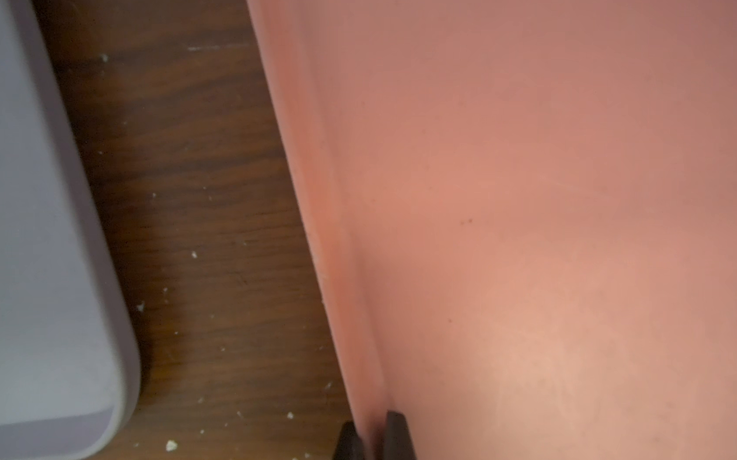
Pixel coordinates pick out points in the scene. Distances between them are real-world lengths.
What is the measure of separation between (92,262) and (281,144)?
6.9 centimetres

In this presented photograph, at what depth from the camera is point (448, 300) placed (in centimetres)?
9.2

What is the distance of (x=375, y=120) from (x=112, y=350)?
4.22 inches

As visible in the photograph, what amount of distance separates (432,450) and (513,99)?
0.106m

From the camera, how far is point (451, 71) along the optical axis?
0.282 ft

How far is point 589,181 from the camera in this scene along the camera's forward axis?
8.5cm

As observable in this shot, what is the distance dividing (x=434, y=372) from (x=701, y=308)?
2.94 inches

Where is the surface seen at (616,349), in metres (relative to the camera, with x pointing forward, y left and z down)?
(0.088, -0.072, 0.033)

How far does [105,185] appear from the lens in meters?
0.096

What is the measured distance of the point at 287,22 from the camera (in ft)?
0.288

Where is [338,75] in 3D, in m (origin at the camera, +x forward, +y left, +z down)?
(0.089, 0.009, -0.043)

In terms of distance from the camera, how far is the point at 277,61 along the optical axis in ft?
0.285

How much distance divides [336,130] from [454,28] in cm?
4.1

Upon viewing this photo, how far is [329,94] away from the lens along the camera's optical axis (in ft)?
0.294

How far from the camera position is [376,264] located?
94 mm

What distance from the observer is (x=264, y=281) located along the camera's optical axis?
0.095 metres

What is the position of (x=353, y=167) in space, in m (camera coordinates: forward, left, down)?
(0.091, 0.005, -0.018)

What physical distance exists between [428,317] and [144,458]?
123 mm
